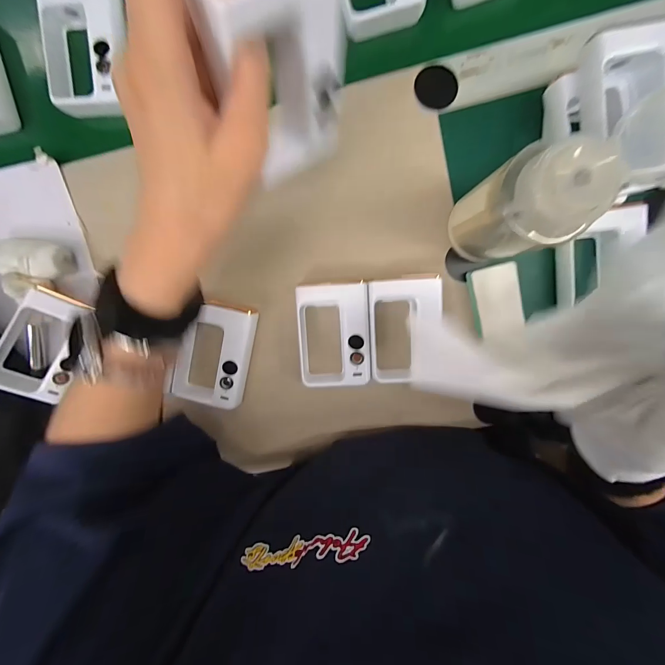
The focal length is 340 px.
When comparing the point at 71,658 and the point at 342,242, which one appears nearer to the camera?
the point at 71,658

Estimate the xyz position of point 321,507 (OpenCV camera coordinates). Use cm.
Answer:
(-0.8, 13.5, 25.9)

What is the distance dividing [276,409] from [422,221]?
0.235 meters

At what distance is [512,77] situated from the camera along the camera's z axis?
28.9 centimetres

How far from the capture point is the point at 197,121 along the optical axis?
0.433ft

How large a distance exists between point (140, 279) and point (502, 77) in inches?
13.17

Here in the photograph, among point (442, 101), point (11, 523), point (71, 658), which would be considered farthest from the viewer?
point (442, 101)

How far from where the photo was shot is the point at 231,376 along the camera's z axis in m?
0.312

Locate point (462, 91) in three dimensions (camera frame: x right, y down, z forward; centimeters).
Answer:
(11.4, -21.3, 29.6)

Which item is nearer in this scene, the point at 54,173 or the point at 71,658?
the point at 71,658

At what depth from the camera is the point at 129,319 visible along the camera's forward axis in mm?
181

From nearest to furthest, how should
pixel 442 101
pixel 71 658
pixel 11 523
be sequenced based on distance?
1. pixel 71 658
2. pixel 11 523
3. pixel 442 101

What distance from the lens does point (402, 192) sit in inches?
11.95

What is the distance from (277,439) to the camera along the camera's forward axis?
13.66 inches

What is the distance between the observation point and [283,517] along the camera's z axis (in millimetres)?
248

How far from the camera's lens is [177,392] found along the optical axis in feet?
1.061

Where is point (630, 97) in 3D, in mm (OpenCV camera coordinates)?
(213, -168, 239)

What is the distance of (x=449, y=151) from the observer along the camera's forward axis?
305 mm

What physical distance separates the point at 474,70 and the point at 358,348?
10.38 inches

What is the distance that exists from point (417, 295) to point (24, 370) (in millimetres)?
381

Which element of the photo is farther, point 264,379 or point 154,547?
point 264,379

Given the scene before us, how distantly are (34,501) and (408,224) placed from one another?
348mm

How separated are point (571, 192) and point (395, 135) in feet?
0.558
